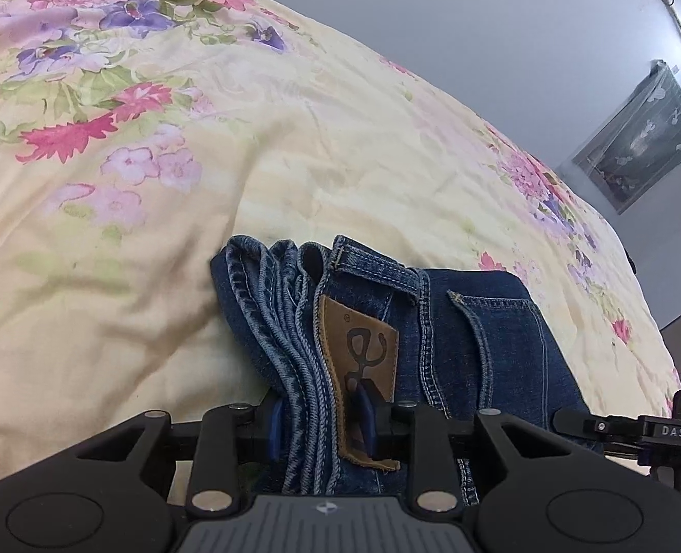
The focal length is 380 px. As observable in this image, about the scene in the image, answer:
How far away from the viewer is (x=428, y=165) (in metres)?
0.430

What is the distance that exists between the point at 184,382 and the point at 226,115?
0.196m

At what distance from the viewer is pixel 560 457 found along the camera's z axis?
0.065m

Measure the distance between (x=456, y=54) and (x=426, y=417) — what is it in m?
1.950

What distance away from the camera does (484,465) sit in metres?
0.076

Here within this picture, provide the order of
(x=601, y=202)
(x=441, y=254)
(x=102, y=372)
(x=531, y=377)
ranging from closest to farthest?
(x=102, y=372)
(x=531, y=377)
(x=441, y=254)
(x=601, y=202)

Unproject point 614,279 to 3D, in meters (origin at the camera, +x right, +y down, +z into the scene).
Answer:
(0.652, -0.003, 0.741)

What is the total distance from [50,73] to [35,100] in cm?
4.5

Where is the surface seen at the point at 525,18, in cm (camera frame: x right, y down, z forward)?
(91.9, -128.3, 141.1)

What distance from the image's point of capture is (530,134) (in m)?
1.930

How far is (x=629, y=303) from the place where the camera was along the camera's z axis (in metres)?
0.694

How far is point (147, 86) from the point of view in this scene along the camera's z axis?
234mm

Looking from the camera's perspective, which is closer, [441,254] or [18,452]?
[18,452]

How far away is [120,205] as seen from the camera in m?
0.157

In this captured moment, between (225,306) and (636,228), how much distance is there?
11.110 ft

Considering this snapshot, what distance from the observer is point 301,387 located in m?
0.127

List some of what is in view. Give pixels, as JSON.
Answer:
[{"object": "dark blue denim pants", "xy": [478, 336]}]

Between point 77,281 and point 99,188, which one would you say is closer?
point 77,281
